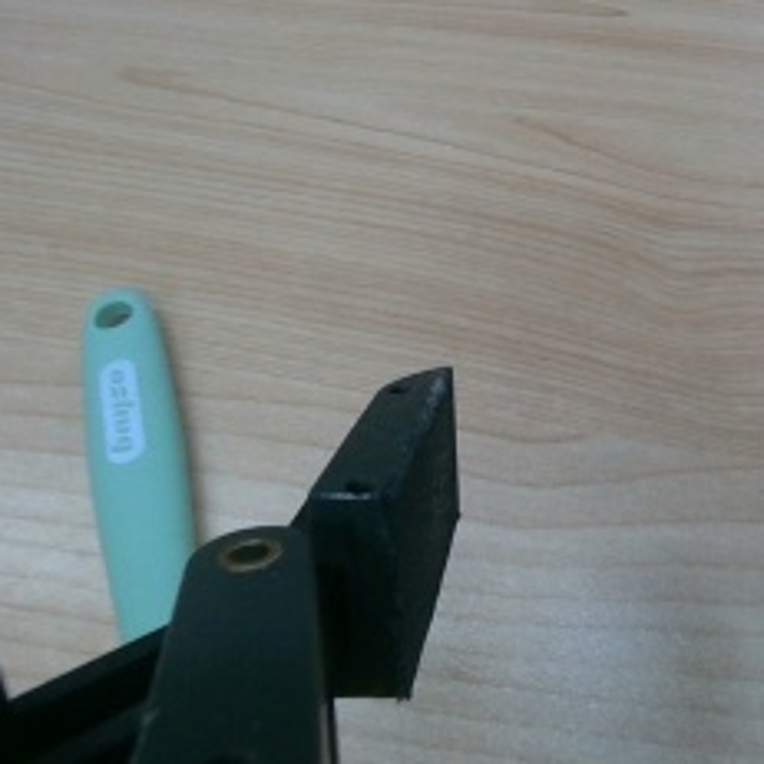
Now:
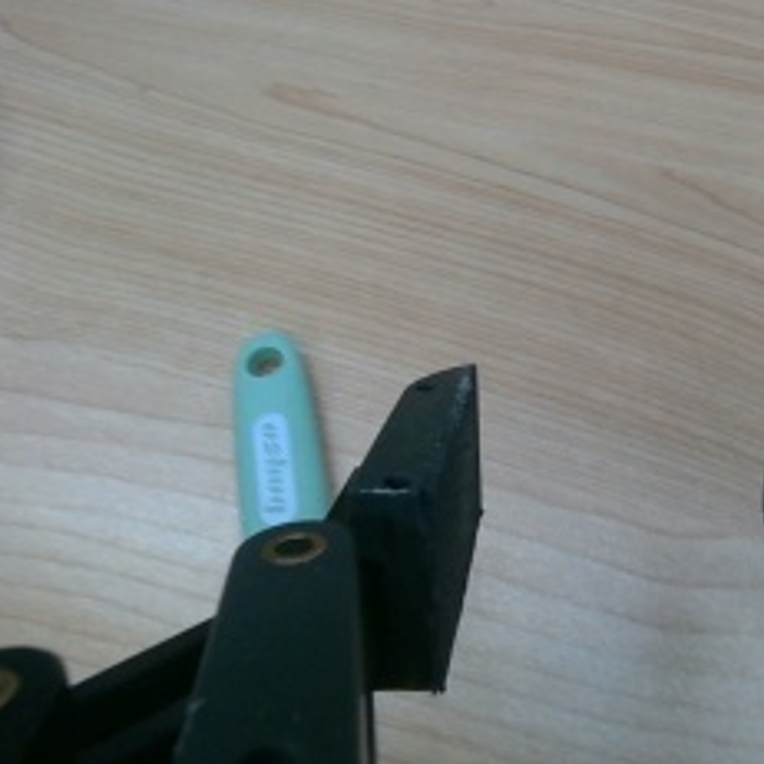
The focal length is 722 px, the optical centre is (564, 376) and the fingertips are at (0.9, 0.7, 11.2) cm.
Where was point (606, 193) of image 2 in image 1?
[461, 141]
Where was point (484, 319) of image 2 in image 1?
[340, 263]
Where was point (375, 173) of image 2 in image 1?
[231, 141]
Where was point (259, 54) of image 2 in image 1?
[111, 42]
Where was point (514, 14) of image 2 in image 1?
out of view
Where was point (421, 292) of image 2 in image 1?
[277, 244]
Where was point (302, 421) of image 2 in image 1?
[153, 368]
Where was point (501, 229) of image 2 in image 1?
[357, 182]
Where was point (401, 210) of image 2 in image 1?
[258, 172]
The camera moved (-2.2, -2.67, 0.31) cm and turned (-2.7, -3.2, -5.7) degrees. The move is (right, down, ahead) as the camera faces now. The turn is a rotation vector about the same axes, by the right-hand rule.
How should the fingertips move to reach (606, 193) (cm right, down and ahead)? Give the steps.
Match in image 1: (461, 141)
Lens distortion: small
With the camera's turn undone = (461, 141) rotated by (2.7, 3.2, 5.7) degrees = (526, 97)
Parallax in y = 97 − 193 = -96 px
Pixels from centre = 97 − 376 = -279 px
Depth = (focal length × move down − pixels from centre × move ahead) / parallax = (722 × (-2.67) − (-279) × 0.31) / (-96) = (-1927.74 − (-86.49)) / (-96) = -1841.25 / (-96) = 19.2 cm
Right of the camera = (x − centre x) × depth / focal length = (606 − 564) × 19.2 / 722 = 1.1 cm
Down from the camera = (y − centre y) × depth / focal length = (193 − 376) × 19.2 / 722 = -4.9 cm
From the fingertips = (right, down, depth) − fingertips = (1.1, -4.9, 19.2) − (0.9, 0.7, 11.2) = (0.2, -5.6, 8.0) cm
If I closed now, would that point be between the fingertips? no
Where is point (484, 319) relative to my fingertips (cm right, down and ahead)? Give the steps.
Match in image 1: (340, 263)
Lens distortion: small
With the camera's turn undone = (340, 263) rotated by (2.7, 3.2, 5.7) degrees = (395, 210)
Parallax in y = 210 − 319 = -109 px
Pixels from centre = 210 − 376 = -166 px
Depth = (focal length × move down − pixels from centre × move ahead) / parallax = (722 × (-2.67) − (-166) × 0.31) / (-109) = (-1927.74 − (-51.46)) / (-109) = -1876.28 / (-109) = 17.2 cm
Right of the camera = (x − centre x) × depth / focal length = (484 − 564) × 17.2 / 722 = -1.9 cm
Down from the camera = (y − centre y) × depth / focal length = (319 − 376) × 17.2 / 722 = -1.4 cm
From the fingertips = (right, down, depth) − fingertips = (-1.9, -1.4, 17.2) − (0.9, 0.7, 11.2) = (-2.8, -2.1, 6.0) cm
If I closed now, would that point be between the fingertips? no
